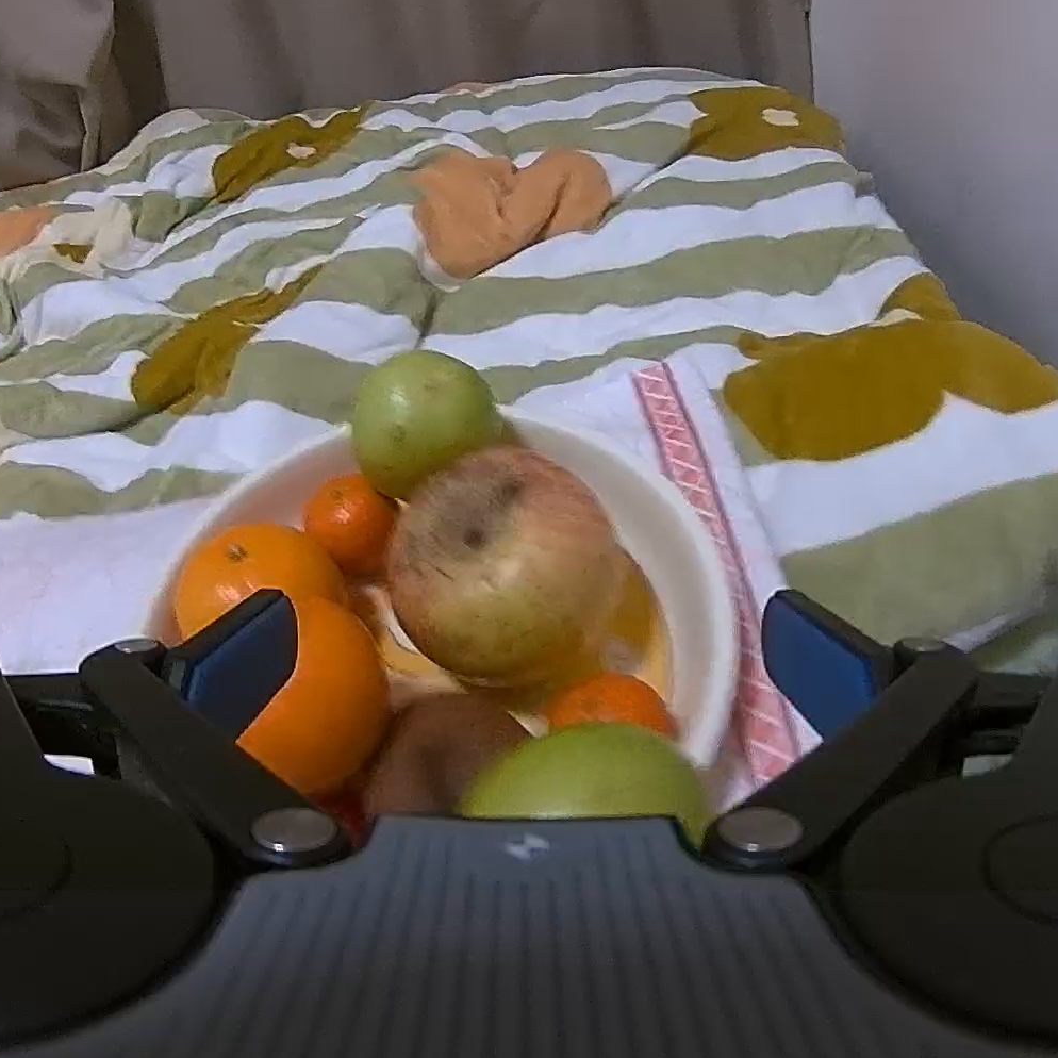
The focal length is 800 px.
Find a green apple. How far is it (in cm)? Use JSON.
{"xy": [424, 408], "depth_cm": 26.4}
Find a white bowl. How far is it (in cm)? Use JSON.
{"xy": [700, 567], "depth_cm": 24.4}
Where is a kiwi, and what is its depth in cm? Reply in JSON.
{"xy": [445, 748], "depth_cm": 19.8}
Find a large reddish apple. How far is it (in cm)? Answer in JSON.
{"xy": [503, 573], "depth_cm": 21.5}
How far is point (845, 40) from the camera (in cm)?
102.0
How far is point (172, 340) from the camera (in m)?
0.743
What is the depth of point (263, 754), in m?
0.182
